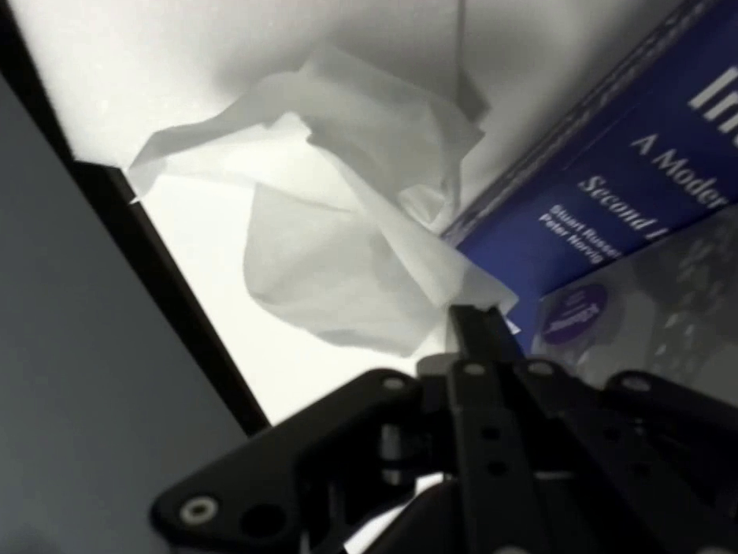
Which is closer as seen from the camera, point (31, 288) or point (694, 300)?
point (694, 300)

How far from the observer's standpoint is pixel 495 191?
0.836ft

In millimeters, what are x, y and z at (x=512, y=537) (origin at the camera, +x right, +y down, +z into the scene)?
(18, 32, 72)

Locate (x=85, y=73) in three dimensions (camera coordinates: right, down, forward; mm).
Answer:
(-149, -107, 305)

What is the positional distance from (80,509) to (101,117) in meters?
1.44

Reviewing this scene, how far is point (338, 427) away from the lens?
10.5 cm

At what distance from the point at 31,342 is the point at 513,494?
1531 mm

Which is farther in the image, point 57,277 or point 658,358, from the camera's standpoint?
point 57,277

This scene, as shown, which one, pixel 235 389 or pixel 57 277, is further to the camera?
pixel 235 389

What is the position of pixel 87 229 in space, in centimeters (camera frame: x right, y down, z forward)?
(-73.7, -12.4, 151.4)

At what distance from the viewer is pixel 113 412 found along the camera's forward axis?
61.15 inches

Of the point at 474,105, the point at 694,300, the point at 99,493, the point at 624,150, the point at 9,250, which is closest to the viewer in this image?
the point at 694,300

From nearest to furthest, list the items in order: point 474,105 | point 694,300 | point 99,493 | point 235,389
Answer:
point 694,300 → point 474,105 → point 99,493 → point 235,389

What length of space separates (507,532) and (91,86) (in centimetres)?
31.8

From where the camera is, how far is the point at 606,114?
0.643ft

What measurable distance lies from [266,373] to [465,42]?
0.31 meters

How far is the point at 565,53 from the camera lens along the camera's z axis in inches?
8.74

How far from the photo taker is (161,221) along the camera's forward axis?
1.246 ft

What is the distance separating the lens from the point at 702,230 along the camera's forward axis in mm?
198

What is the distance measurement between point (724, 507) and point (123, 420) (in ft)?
5.54

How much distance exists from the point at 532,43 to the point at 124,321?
5.182 ft

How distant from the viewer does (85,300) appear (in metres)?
1.50

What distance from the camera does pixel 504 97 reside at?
0.789 feet
